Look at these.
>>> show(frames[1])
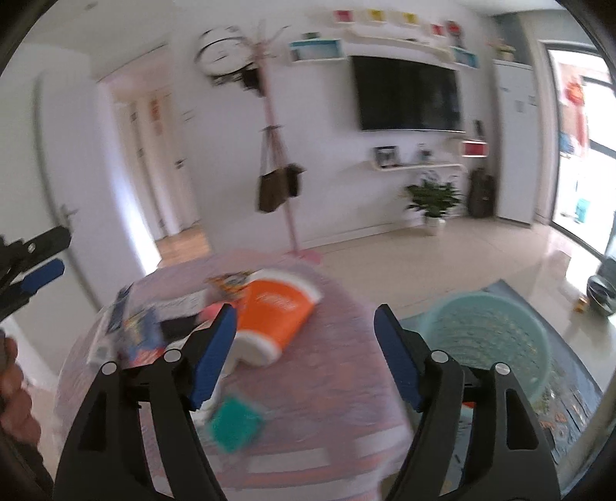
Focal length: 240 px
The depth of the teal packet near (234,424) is 0.16m.
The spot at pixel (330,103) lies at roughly 1.48m from the camera.
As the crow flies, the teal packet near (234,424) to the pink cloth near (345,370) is 0.12m.
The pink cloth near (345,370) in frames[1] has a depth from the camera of 0.22m.
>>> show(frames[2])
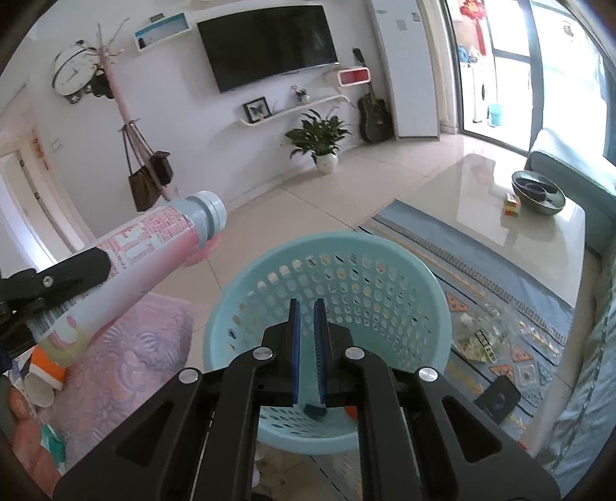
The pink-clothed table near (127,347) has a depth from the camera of 0.17m.
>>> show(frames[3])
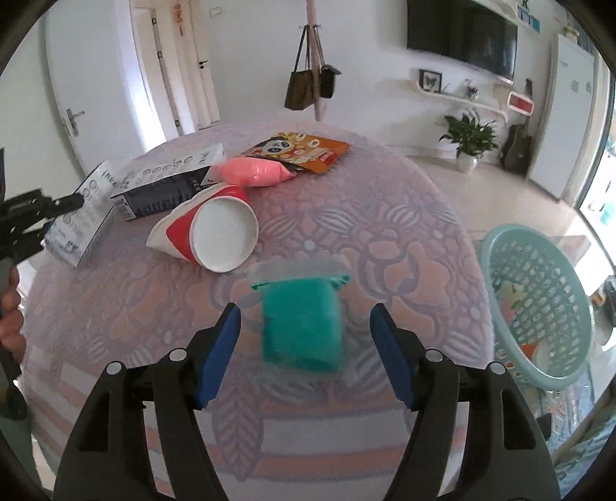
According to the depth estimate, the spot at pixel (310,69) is 1.06m from the camera.
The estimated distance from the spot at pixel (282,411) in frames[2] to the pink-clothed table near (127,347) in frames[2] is 0.21m.
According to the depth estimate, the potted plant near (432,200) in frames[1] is 1.68m from the camera.
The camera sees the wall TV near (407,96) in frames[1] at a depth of 1.45m.
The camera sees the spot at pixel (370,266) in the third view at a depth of 0.15m.
